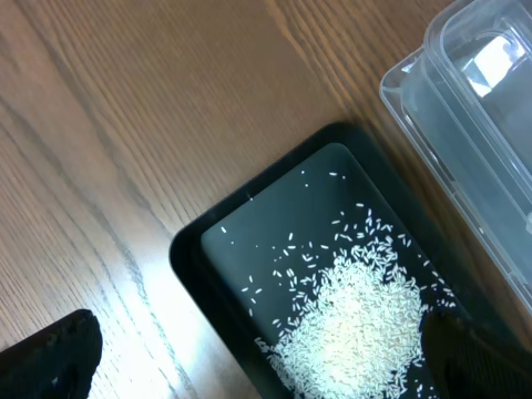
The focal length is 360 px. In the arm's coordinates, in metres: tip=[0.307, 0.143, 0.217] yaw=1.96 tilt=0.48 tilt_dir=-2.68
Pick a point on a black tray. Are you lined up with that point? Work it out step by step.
Black tray: pixel (290, 201)
Where the gripper would land: (264, 244)
Error right in the image ≈ 0.023 m
Error up in the image ≈ 0.039 m
Image right, in the arm's axes = (cos(yaw), sin(yaw)) = (cos(1.96), sin(1.96)) = (-0.379, 0.925)
Image up, in the arm's axes = (-sin(yaw), cos(yaw)) = (-0.925, -0.379)
Move = error right × image right + error up × image up = 0.023 × (-0.379, 0.925) + 0.039 × (-0.925, -0.379) = (-0.045, 0.006) m
Goal = tip + move = (0.307, 0.143) + (-0.045, 0.006) = (0.262, 0.149) m
Distance to move = √((-0.045)² + 0.006²) = 0.045 m
Lined up (within 0.02 m)? 0.045 ≥ 0.02, so no
